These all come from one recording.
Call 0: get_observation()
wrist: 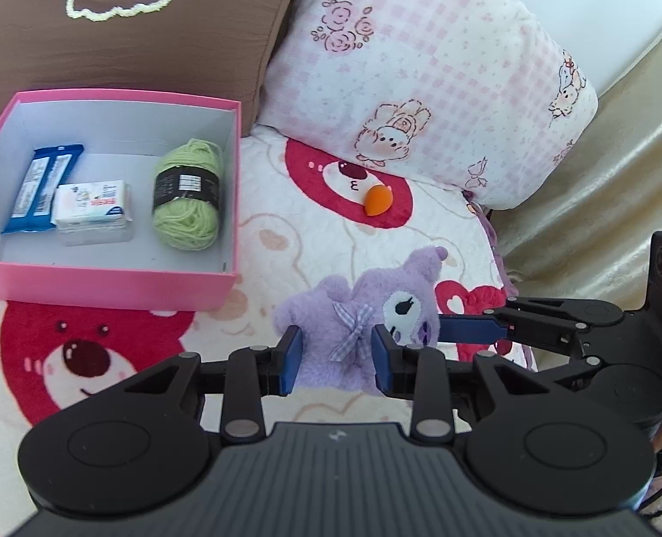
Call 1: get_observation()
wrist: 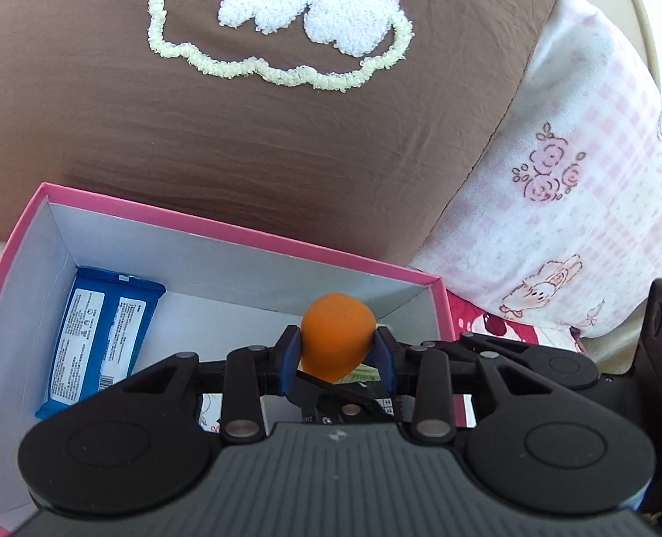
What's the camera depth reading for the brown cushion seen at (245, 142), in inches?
Maybe 7.0 inches.
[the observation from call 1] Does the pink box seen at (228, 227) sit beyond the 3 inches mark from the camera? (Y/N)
Y
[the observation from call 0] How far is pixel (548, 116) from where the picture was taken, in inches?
Roughly 18.0 inches.
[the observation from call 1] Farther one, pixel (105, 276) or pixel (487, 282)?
Pixel (487, 282), I'd say.
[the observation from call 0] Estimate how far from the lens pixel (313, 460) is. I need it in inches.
Depth: 2.0 inches.
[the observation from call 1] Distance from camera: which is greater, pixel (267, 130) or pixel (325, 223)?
Pixel (325, 223) lies farther out.
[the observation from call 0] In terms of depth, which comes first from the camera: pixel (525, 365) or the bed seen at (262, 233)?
Going with the bed seen at (262, 233).
